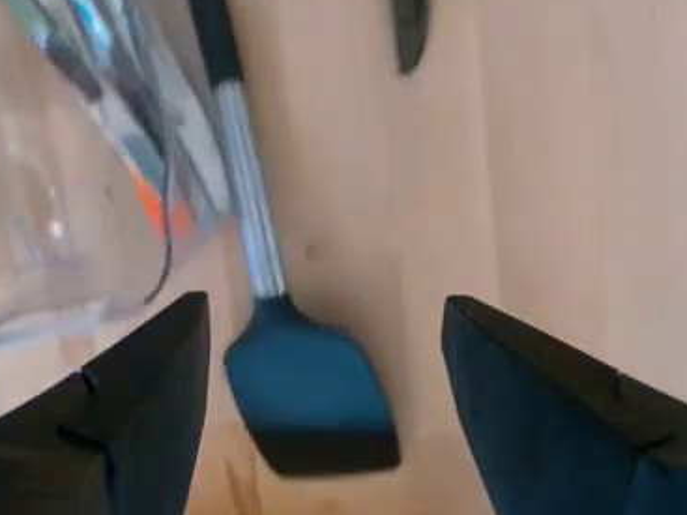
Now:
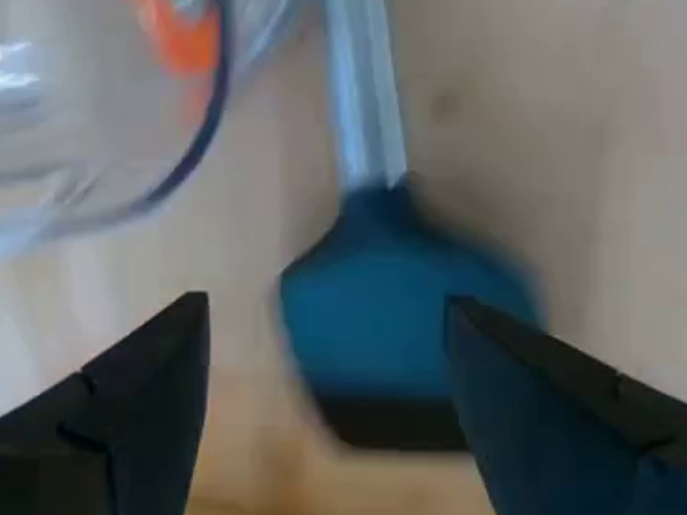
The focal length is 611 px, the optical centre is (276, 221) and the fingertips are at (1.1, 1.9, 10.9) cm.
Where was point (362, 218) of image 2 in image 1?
[269, 314]
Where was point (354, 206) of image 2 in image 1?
[263, 308]
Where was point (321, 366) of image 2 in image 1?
[257, 415]
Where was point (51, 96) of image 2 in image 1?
[91, 256]
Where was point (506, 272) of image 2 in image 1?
[362, 353]
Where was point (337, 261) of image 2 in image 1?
[255, 342]
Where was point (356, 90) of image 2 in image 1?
[257, 245]
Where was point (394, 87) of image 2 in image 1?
[273, 238]
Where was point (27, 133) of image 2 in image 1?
[76, 277]
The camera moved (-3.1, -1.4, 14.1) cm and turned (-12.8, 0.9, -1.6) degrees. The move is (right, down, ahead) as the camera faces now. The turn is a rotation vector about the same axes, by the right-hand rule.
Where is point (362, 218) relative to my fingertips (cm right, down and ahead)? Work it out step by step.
Match in image 1: (269, 314)
Lens distortion: small
Corrected for the turn = (269, 314) rotated by (12.8, -0.9, 1.6) degrees = (259, 176)
Disparity in x = 259 - 362 = -103 px
Pixels from centre = 259 - 276 = -17 px
Depth = (focal length × move right - pixels from centre × move ahead) / disparity = (611 × (-3.1) - (-17) × 14.1) / (-103) = (-1894.1 - (-239.7)) / (-103) = -1654.4 / (-103) = 16.1 cm
Right of the camera = (x - centre x) × depth / focal length = (362 - 276) × 16.1 / 611 = 2.3 cm
Down from the camera = (y - centre y) × depth / focal length = (218 - 221) × 16.1 / 611 = -0.1 cm
From the fingertips = (right, down, depth) - fingertips = (2.3, -0.1, 16.1) - (1.1, 1.9, 10.9) = (1.2, -2.0, 5.2) cm
Is that point where the fingertips would close? no
